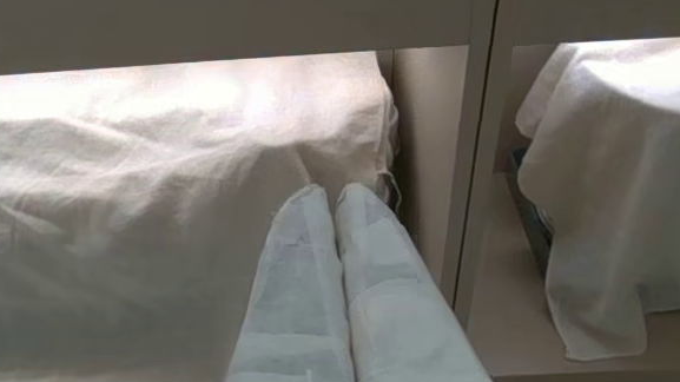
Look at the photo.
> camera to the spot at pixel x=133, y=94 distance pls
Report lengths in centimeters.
about 83.2 cm
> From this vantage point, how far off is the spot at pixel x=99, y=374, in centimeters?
about 79.5 cm
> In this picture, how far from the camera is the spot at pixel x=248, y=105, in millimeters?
about 810 mm
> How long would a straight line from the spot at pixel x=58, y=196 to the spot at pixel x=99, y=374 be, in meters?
about 0.198 m
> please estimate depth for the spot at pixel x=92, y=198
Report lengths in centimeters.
about 76.5 cm
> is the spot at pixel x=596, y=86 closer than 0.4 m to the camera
no
